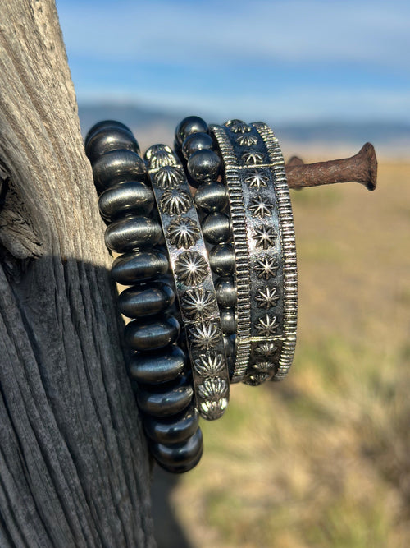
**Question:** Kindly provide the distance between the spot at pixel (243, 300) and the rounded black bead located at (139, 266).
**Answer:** About 0.9 in.

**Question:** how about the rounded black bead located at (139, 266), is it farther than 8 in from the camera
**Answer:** Nope.

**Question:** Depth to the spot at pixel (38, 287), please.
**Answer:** About 5.5 in.

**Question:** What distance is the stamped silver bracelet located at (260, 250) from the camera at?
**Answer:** About 6.1 in.

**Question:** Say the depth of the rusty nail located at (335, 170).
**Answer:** About 6.4 in.

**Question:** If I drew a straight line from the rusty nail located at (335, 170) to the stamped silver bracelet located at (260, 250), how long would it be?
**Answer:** About 1.0 in.

